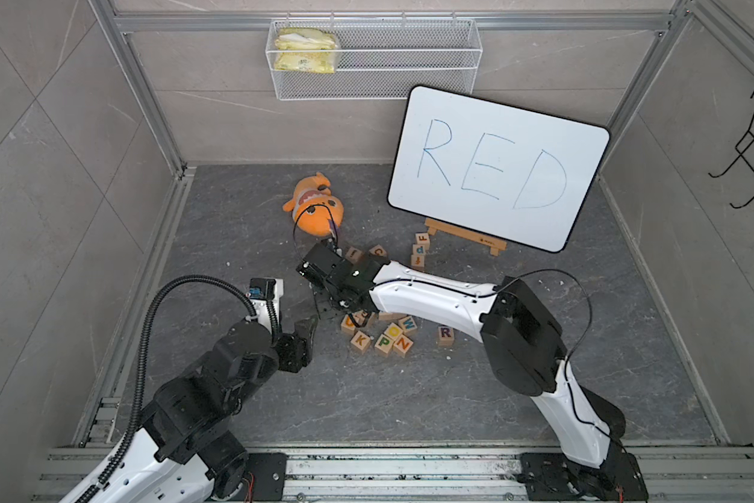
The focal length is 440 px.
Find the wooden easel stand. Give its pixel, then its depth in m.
(495, 245), 1.010 m
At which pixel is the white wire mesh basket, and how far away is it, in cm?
(332, 56), 89.4 cm
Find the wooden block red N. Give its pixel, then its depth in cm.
(403, 344), 87.5 cm
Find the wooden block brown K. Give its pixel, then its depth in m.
(361, 340), 0.881 m
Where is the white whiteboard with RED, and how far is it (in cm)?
(462, 161), 97.3 cm
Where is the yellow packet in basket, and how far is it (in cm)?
(311, 51), 89.4 cm
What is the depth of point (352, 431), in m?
0.80
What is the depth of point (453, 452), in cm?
78.8
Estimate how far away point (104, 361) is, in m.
0.94
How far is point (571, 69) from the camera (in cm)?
104.9
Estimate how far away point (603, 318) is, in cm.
94.3
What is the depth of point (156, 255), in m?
1.08
